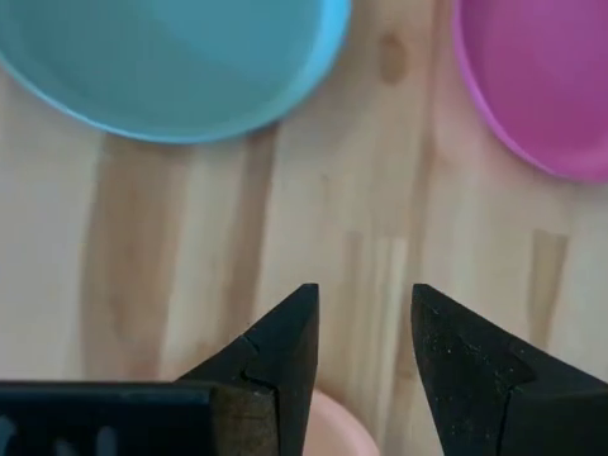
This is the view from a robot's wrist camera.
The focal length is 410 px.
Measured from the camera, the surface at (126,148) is 21.6 cm away.
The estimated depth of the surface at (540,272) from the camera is 27.2 cm.
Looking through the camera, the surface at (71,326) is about 20.7 cm away.
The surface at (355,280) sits 24.1 cm from the camera.
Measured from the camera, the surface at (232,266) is 22.6 cm away.
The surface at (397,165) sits 25.0 cm from the camera.
